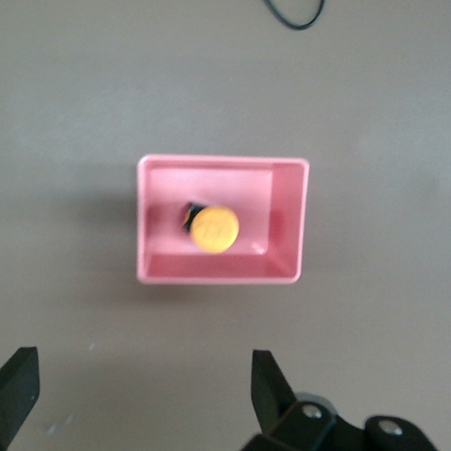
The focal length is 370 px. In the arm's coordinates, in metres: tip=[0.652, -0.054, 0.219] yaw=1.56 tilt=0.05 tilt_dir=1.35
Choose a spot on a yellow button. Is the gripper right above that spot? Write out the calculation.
Yellow button: pixel (214, 225)
Going straight down, the gripper lands at: (149, 271)
Error right in the picture ≈ 0.055 m
Error up in the picture ≈ 0.043 m
Picture right, in the arm's axes = (cos(yaw), sin(yaw)) = (cos(1.56), sin(1.56)) = (0.011, 1.000)
Picture up, in the arm's axes = (-sin(yaw), cos(yaw)) = (-1.000, 0.011)
Move = error right × picture right + error up × picture up = 0.055 × (0.011, 1.000) + 0.043 × (-1.000, 0.011) = (-0.042, 0.055) m
New position = tip + move = (0.652, -0.054) + (-0.042, 0.055) = (0.610, 0.001) m
Distance to move = √((-0.042)² + 0.055²) = 0.069 m
Lined up (within 0.02 m)? 0.069 ≥ 0.02, so no
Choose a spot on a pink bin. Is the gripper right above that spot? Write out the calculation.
Pink bin: pixel (265, 190)
Going straight down, the gripper lands at: (149, 271)
Error right in the picture ≈ 0.122 m
Error up in the picture ≈ 0.069 m
Picture right, in the arm's axes = (cos(yaw), sin(yaw)) = (cos(1.56), sin(1.56)) = (0.011, 1.000)
Picture up, in the arm's axes = (-sin(yaw), cos(yaw)) = (-1.000, 0.011)
Move = error right × picture right + error up × picture up = 0.122 × (0.011, 1.000) + 0.069 × (-1.000, 0.011) = (-0.068, 0.123) m
New position = tip + move = (0.652, -0.054) + (-0.068, 0.123) = (0.584, 0.069) m
Distance to move = √((-0.068)² + 0.123²) = 0.141 m
Lined up (within 0.02 m)? 0.141 ≥ 0.02, so no
